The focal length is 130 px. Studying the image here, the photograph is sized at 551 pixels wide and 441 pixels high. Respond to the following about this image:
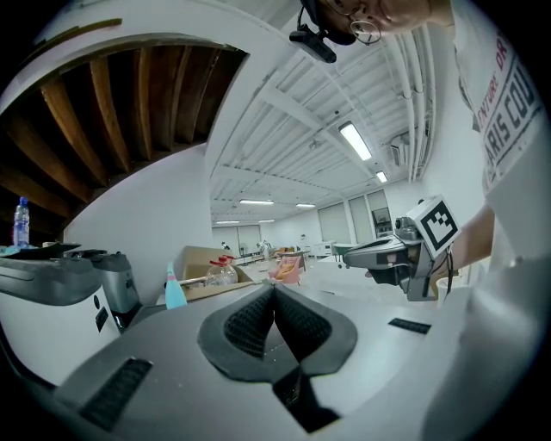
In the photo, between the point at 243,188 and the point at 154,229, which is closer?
the point at 154,229

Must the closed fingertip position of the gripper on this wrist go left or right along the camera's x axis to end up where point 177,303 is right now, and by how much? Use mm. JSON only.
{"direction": "left", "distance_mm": 368}

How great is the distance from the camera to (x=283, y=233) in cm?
543.5

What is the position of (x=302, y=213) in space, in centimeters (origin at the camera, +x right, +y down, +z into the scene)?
(122.7, -31.9, 523.9)

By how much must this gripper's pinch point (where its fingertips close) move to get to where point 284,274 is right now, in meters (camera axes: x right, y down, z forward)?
(0.260, 1.154, 2.697)

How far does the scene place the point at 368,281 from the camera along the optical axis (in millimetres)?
2301

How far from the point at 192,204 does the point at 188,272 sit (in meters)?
0.834

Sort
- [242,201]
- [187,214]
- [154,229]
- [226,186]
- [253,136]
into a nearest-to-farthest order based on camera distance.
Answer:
1. [154,229]
2. [187,214]
3. [253,136]
4. [226,186]
5. [242,201]

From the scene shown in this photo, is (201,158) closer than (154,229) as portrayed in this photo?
No

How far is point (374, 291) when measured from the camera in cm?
200.4

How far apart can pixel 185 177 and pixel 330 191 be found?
440.7 centimetres

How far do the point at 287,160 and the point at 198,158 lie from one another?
167.6 cm

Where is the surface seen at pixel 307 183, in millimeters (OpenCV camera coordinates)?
(1045, -1105, 3719)

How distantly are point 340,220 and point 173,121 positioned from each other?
205.81 inches

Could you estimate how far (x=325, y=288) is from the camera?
283.7cm

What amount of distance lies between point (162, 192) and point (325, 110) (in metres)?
2.265

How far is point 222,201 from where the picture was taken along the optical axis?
4.042 metres

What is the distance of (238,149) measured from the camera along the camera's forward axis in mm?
1962

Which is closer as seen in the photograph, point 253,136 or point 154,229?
point 154,229

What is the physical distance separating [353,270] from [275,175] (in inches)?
115.74

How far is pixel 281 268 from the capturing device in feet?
10.545

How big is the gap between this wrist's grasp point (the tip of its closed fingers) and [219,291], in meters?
0.672

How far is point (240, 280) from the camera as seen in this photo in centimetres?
120.8

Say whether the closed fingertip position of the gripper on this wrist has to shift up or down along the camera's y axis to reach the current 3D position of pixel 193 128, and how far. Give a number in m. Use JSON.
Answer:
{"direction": "up", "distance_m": 1.093}

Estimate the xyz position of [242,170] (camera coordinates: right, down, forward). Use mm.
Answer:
(-639, -1076, 2609)

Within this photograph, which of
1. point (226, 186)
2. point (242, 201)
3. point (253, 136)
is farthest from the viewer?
point (242, 201)

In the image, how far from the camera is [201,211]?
1.561m
